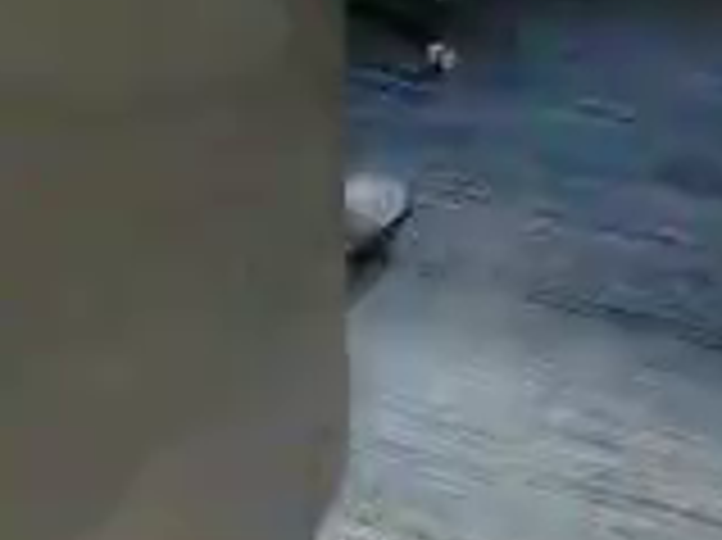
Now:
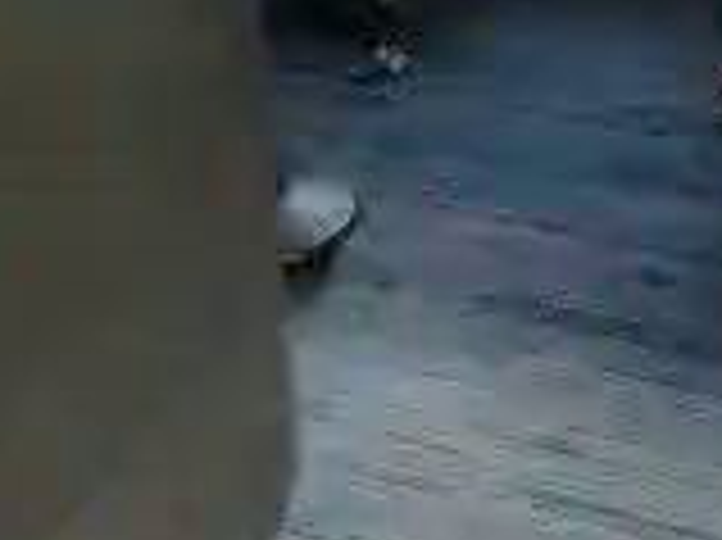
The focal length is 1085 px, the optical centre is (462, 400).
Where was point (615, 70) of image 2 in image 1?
[666, 72]
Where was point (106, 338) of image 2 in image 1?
[190, 311]
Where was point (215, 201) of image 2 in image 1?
[290, 185]
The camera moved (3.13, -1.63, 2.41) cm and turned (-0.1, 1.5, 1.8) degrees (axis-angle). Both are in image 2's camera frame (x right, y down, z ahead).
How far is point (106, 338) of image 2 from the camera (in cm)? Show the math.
In image 1: (190, 311)
Lens distortion: small
Corrected for the turn = (190, 311) rotated by (0.1, -1.5, -1.8) degrees = (157, 318)
Parallax in x = 157 − 106 = 51 px
Pixels from centre = 157 − 462 = -305 px
Depth = (focal length × move right − pixels from centre × move ahead) / parallax = (1085 × 3.13 − (-305) × 2.41) / 51 = (3396.05 − (-735.05)) / 51 = 4131.1 / 51 = 81.0 cm
